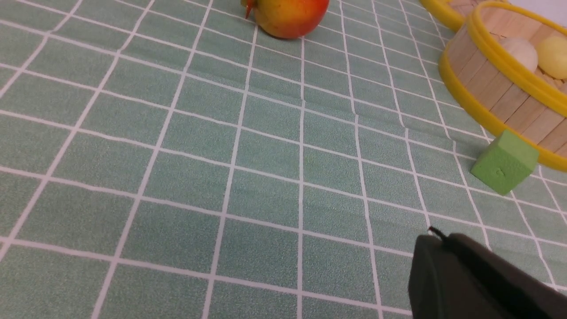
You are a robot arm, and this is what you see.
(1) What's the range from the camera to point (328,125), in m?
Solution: 0.318
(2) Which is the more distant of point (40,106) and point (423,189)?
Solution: point (423,189)
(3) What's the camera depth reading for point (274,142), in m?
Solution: 0.284
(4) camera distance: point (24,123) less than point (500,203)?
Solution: yep
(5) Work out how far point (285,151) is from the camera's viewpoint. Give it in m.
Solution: 0.281
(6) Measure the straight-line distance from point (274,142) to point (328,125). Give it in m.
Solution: 0.056
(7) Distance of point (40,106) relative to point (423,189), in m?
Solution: 0.264
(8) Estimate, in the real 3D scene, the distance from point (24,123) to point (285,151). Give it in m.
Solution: 0.158
